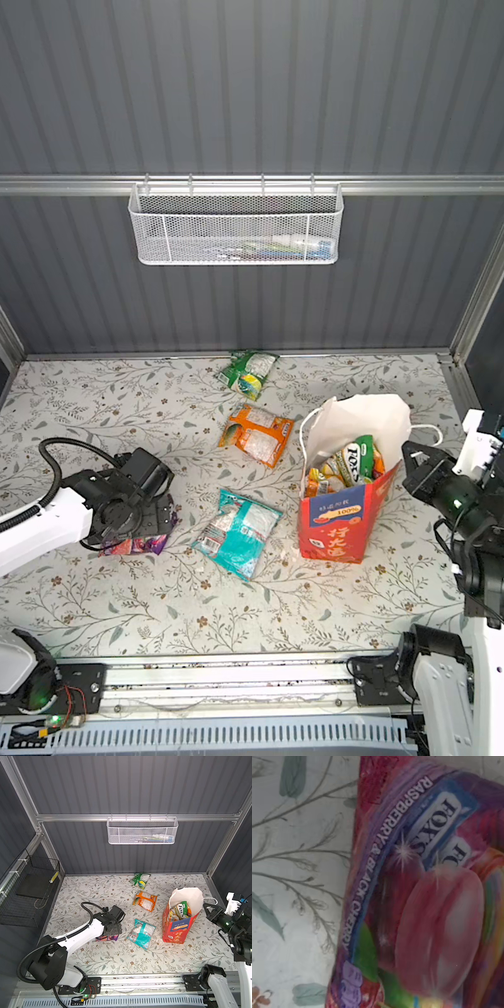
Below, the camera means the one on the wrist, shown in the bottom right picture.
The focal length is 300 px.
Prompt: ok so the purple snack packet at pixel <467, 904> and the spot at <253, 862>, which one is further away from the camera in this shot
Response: the spot at <253, 862>

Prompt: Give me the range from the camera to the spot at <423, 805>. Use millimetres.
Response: 108 mm

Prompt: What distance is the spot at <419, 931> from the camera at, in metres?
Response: 0.107 m

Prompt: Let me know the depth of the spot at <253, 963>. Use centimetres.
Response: 19.0 cm

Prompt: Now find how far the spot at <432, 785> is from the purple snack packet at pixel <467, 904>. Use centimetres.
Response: 4.3 cm

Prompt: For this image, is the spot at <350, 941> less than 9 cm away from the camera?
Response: no

